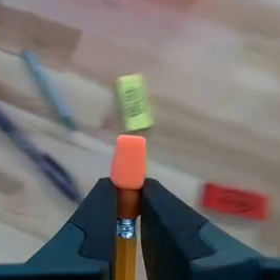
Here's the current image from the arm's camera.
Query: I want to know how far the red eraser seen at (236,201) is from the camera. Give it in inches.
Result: 10.8 in
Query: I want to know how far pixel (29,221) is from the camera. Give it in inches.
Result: 11.0 in
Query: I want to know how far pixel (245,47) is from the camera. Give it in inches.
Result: 11.9 in
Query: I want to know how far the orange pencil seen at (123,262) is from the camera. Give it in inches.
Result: 4.0 in
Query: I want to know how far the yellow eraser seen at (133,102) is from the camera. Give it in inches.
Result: 11.6 in
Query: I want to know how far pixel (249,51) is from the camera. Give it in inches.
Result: 11.8 in
